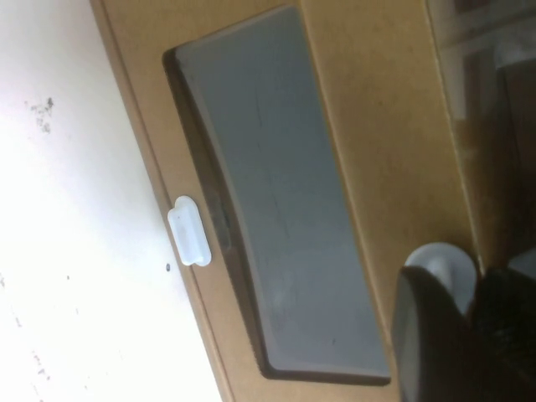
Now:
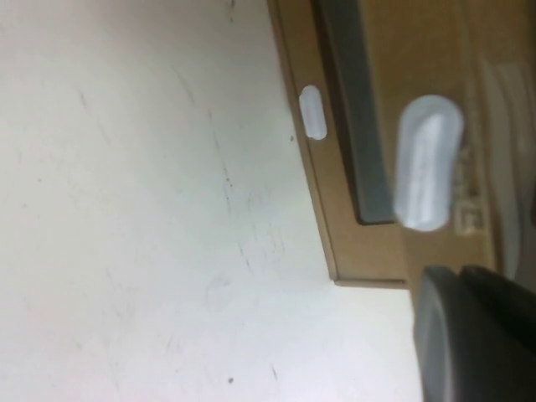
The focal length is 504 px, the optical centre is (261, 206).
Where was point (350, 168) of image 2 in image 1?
[247, 303]
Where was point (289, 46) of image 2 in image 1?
[153, 142]
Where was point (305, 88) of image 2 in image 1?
[177, 200]
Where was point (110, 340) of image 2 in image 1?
out of view
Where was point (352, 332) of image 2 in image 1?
out of view
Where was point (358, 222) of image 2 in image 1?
[262, 373]
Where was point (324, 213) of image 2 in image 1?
[220, 357]
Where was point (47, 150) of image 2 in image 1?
out of view
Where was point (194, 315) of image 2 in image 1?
out of view
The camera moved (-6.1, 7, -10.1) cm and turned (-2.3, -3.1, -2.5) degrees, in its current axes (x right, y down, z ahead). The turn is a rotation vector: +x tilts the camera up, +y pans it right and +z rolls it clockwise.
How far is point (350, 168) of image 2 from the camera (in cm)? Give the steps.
Same point in image 1: (247, 303)
Lens distortion: small
With the camera's turn undone = (247, 303) rotated by (2.3, 3.1, 2.5) degrees = (271, 282)
Disparity in y = 282 - 168 = 114 px
Pixels from centre = 282 - 206 = 76 px
Depth = (focal length × move down - pixels from centre × move ahead) / disparity = (504 × 7 - 76 × (-10.1)) / 114 = (3528 - (-767.6)) / 114 = 4295.6 / 114 = 37.7 cm
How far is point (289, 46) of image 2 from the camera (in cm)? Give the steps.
Same point in image 1: (153, 142)
Lens distortion: small
With the camera's turn undone = (153, 142) rotated by (2.3, 3.1, 2.5) degrees = (184, 118)
Disparity in x = 184 - 289 = -105 px
Pixels from centre = 184 - 261 = -77 px
Depth = (focal length × move right - pixels from centre × move ahead) / disparity = (504 × (-6.1) - (-77) × (-10.1)) / (-105) = (-3074.4 - 777.7) / (-105) = -3852.1 / (-105) = 36.7 cm
